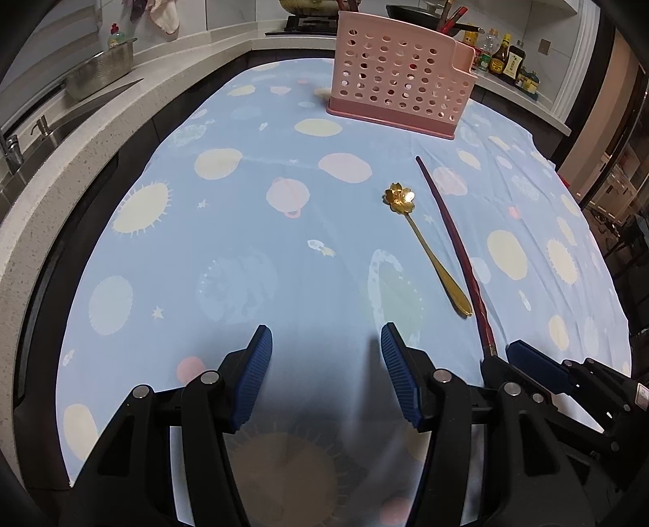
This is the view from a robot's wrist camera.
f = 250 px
(1) Say the depth of point (235, 381).
Solution: 7.6 centimeters.
(2) Measure the straight-line distance from point (488, 277) to point (413, 410).
Solution: 14.5 centimeters.
(3) point (370, 64) vs point (242, 266), which is further away
Solution: Point (370, 64).
